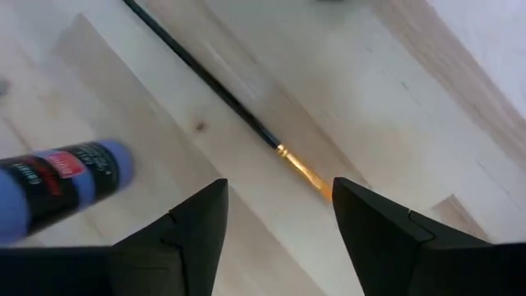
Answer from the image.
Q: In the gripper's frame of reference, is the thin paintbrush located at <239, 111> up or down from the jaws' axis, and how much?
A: up: 2.3 centimeters
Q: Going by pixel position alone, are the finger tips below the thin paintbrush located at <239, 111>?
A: yes
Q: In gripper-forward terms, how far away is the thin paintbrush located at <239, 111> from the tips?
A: 4.4 centimeters
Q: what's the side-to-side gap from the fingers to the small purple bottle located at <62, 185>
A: left: 9.6 centimeters
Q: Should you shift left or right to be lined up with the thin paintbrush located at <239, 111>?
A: left
